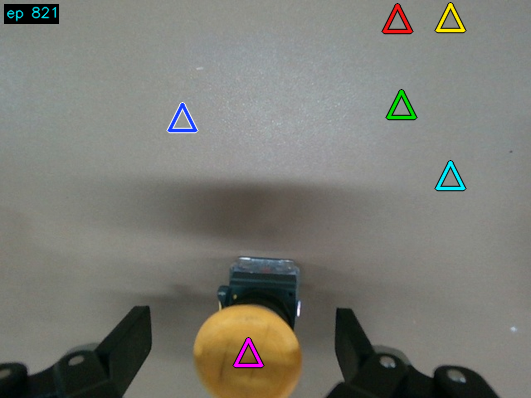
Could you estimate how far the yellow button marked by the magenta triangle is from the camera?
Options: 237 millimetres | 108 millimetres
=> 108 millimetres
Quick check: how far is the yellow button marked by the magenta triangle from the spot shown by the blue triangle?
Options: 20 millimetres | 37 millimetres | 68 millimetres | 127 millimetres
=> 127 millimetres
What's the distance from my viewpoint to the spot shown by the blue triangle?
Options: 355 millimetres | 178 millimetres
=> 178 millimetres
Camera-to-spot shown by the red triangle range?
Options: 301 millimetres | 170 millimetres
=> 170 millimetres
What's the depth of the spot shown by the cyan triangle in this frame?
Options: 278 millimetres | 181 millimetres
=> 181 millimetres
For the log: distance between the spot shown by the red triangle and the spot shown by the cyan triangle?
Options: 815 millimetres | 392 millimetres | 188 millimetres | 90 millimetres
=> 90 millimetres
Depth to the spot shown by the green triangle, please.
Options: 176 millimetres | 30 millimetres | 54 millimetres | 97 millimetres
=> 176 millimetres
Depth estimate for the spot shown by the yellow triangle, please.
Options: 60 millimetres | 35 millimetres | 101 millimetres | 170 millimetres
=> 170 millimetres
